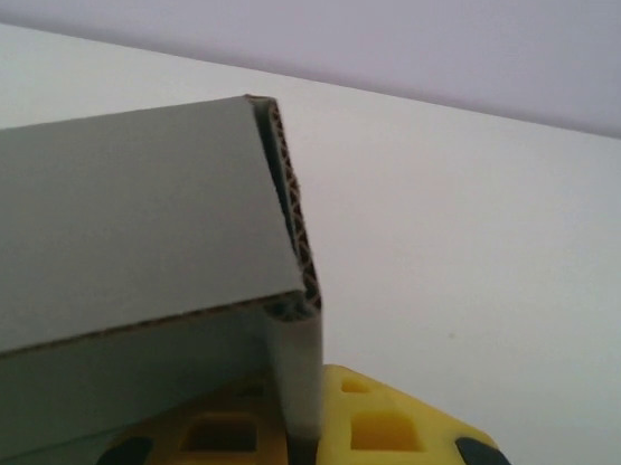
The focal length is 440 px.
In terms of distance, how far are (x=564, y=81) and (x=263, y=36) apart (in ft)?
1.062

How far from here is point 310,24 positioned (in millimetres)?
407

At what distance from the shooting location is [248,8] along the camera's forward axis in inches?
15.53

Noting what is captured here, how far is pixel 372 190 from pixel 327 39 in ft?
0.527

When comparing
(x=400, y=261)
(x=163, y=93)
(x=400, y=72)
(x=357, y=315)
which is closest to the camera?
(x=357, y=315)

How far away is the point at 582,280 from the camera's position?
376mm

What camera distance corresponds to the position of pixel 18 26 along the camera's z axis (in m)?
0.408

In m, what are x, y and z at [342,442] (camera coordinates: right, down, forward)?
(0.005, 0.031, 0.063)

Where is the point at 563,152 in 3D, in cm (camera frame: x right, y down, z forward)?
(28.1, -8.9, 48.3)

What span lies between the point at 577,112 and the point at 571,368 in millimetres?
324

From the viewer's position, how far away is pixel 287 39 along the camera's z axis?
42.2 cm

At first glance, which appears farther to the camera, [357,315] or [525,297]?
[525,297]

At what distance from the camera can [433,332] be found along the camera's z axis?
31.3cm

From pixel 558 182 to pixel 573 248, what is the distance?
0.086m

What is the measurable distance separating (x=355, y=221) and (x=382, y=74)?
0.190 m

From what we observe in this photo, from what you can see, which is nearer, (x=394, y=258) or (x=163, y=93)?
(x=394, y=258)

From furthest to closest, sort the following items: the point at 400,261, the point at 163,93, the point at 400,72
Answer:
1. the point at 400,72
2. the point at 163,93
3. the point at 400,261

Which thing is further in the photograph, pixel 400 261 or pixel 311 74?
pixel 311 74

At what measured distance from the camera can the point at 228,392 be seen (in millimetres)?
79

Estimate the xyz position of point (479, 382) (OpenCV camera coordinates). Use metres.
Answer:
(0.115, 0.102, 0.298)

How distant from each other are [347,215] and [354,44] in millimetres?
184

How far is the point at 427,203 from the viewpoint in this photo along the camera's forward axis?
1.272 ft

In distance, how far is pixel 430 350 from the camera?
304mm
